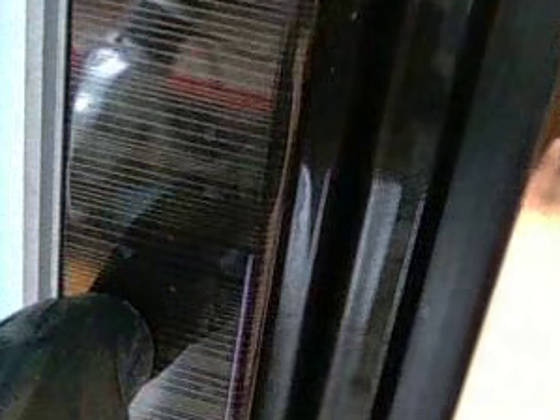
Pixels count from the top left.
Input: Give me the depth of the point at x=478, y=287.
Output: It's 11.2 cm away.
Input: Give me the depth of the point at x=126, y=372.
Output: It's 9.6 cm away.
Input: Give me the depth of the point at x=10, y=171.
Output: It's 9.5 cm away.
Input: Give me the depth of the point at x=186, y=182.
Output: It's 9.3 cm away.
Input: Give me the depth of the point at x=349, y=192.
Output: It's 9.2 cm away.
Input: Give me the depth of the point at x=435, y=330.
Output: It's 11.1 cm away.
